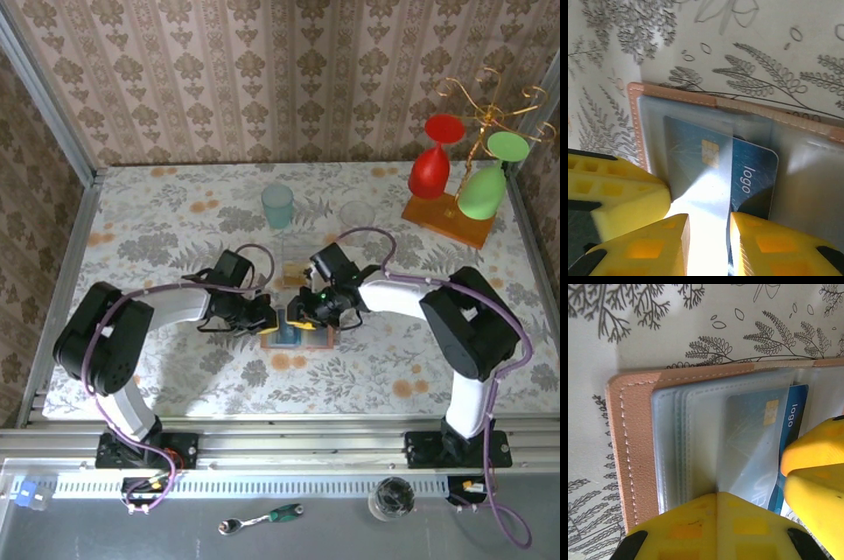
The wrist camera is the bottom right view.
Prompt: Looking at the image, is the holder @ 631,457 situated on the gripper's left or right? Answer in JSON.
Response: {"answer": "left"}

